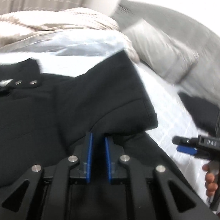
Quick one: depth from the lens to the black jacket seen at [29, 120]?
21.1 cm

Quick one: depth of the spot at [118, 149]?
9.6 cm

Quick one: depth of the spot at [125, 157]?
8.0 cm

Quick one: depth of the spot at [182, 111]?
56.3 cm

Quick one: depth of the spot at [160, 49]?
76.1 cm

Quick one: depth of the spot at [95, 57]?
62.4 cm

